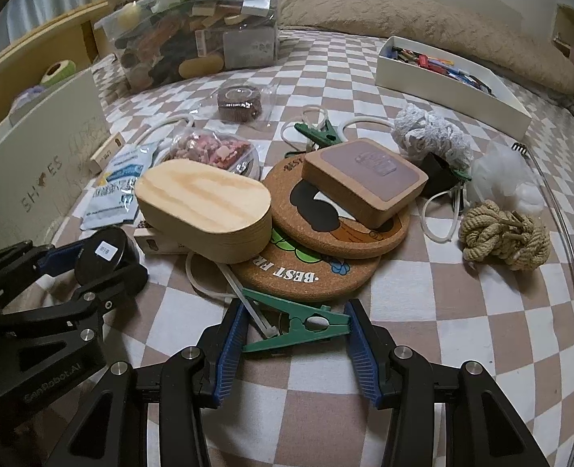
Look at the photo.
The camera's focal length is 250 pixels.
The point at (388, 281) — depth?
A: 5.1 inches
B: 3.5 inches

A: 5.1 inches

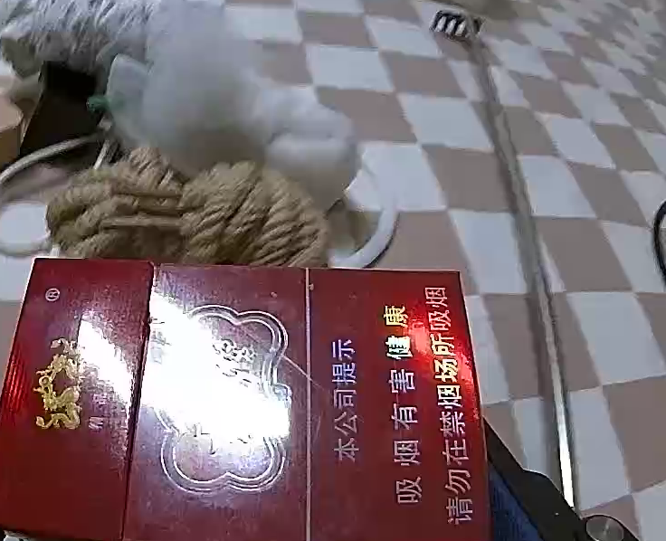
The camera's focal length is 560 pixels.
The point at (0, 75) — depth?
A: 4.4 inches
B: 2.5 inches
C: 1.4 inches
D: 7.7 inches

D: 7.7 inches

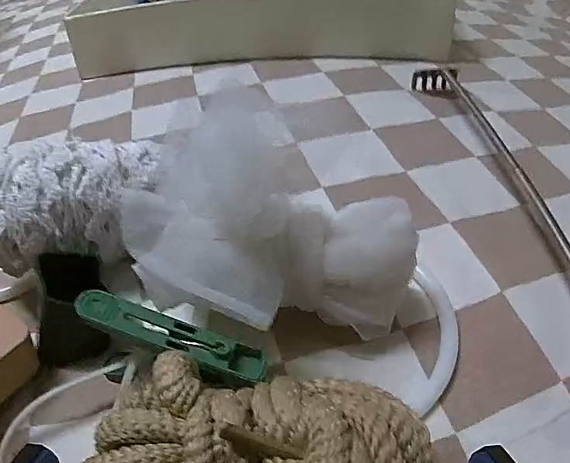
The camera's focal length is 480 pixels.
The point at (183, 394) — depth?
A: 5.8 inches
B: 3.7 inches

B: 3.7 inches

